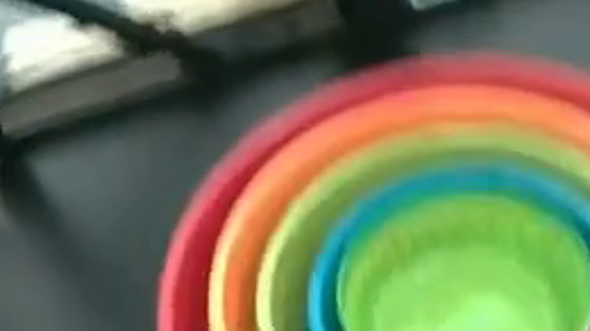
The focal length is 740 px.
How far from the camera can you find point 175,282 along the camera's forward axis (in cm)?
40.3

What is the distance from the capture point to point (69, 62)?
0.757m

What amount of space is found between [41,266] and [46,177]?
107 mm

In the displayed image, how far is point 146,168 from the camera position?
0.648 meters

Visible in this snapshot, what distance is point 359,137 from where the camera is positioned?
0.442 meters

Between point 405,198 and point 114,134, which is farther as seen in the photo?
point 114,134

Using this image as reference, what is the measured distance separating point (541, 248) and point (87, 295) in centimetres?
34.5

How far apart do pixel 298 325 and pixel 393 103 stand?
0.144m

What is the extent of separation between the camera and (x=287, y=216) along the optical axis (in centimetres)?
42.3

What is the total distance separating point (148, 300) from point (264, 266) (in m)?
0.172

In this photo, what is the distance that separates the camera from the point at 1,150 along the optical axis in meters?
0.712

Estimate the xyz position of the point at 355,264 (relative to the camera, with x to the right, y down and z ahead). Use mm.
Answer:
(33, 55, 407)

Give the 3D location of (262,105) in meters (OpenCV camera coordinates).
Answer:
(-0.030, -0.051, 0.661)

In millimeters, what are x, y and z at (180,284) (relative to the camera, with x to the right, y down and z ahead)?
(-64, 66, 403)

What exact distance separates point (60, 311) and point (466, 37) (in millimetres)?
409

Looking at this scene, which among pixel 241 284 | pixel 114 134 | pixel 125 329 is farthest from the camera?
pixel 114 134

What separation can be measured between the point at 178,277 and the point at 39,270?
0.244 meters

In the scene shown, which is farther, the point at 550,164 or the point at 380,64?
the point at 380,64

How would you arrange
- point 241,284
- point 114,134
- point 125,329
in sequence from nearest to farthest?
point 241,284
point 125,329
point 114,134

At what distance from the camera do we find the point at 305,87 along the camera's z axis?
66.2 cm

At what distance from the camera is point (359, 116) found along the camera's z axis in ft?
1.471

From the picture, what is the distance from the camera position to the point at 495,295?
39.1 centimetres

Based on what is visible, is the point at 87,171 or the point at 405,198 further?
the point at 87,171
